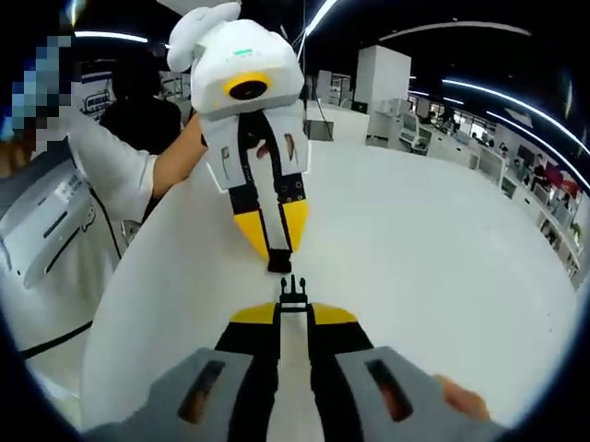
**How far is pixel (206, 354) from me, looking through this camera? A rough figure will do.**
roughly 5 cm

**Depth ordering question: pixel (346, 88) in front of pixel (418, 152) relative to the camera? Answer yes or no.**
no

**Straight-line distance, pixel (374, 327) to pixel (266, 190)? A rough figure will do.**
roughly 23 cm

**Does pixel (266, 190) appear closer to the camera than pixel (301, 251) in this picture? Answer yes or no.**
no

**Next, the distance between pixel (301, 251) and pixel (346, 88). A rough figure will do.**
roughly 582 cm

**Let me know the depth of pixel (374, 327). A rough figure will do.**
roughly 13 cm

